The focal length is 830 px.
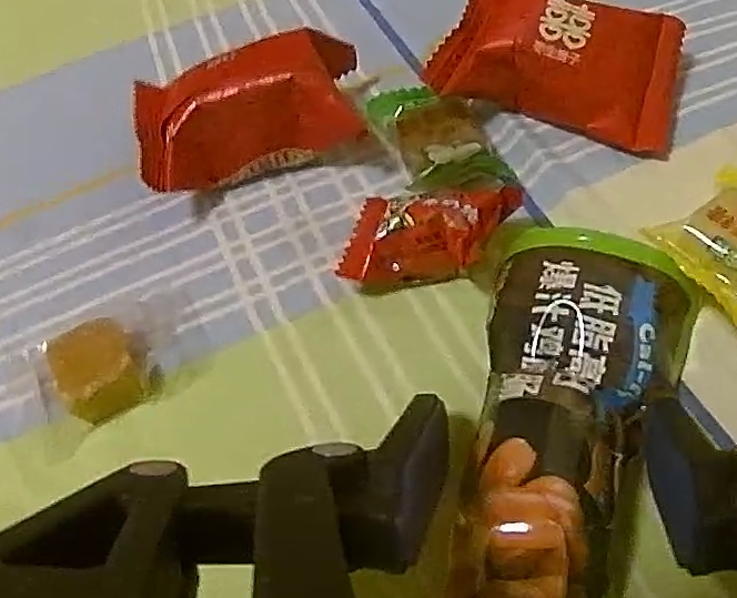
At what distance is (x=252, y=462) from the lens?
0.178 metres

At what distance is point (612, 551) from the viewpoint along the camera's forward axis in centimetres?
13.6

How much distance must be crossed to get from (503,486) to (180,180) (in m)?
0.125

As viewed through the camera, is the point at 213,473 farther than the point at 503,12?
No

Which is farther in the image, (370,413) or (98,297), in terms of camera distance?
(98,297)

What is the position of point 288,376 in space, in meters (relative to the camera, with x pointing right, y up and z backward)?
(-0.019, -0.018, -0.190)

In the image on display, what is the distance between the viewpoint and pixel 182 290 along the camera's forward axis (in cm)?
21.0

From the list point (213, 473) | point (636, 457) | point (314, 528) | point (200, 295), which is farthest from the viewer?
point (200, 295)

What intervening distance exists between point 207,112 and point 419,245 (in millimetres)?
69

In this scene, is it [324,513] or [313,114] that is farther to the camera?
[313,114]

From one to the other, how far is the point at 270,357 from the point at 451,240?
0.165ft

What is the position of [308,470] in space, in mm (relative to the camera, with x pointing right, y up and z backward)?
(-8, -21, -102)

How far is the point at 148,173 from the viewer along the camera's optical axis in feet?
0.694

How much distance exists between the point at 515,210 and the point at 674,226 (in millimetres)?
44

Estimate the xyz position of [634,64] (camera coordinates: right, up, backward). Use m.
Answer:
(0.071, 0.064, -0.211)

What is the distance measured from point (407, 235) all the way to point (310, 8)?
0.420 feet

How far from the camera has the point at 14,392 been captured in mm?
198

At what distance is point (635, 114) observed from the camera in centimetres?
21.1

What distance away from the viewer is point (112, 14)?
29.8 cm

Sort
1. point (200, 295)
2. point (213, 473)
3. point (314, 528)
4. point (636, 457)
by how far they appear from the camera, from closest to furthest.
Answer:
point (314, 528), point (636, 457), point (213, 473), point (200, 295)

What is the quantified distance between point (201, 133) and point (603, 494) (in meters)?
0.139

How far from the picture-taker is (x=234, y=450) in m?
0.180

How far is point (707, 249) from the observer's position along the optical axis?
174 mm
